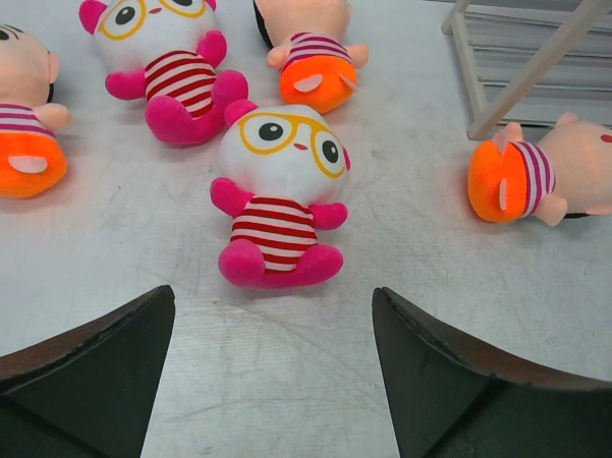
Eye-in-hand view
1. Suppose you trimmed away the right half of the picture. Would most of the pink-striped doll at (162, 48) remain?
yes
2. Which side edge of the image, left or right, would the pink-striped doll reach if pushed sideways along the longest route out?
right
